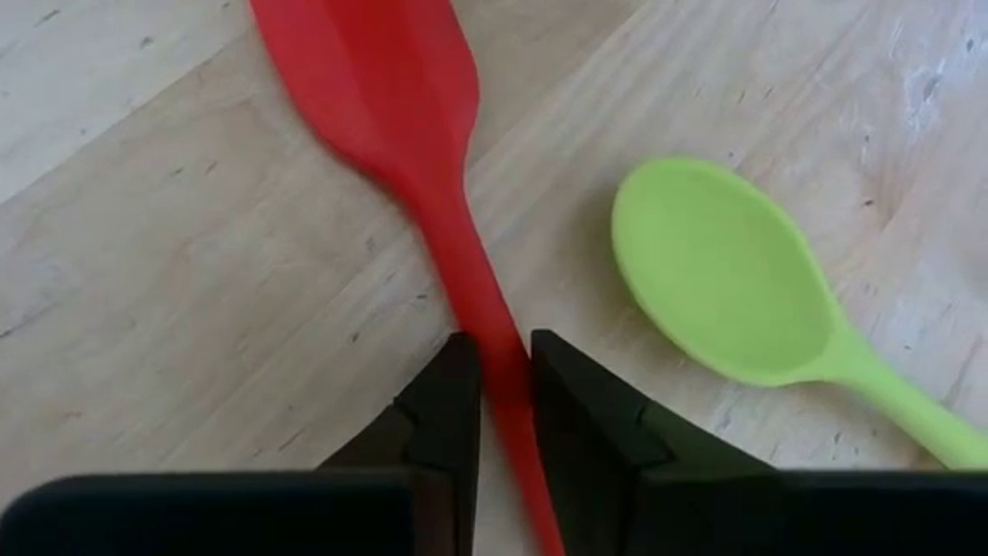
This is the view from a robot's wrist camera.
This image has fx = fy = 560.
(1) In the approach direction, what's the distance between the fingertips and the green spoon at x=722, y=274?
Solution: 0.9 cm
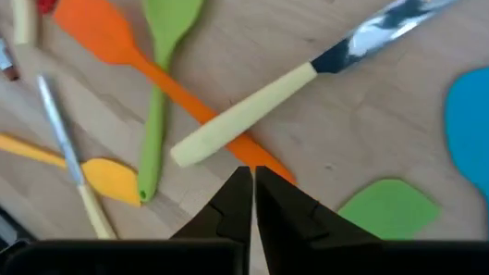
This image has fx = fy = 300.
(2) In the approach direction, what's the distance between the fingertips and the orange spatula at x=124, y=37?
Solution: 11.2 cm
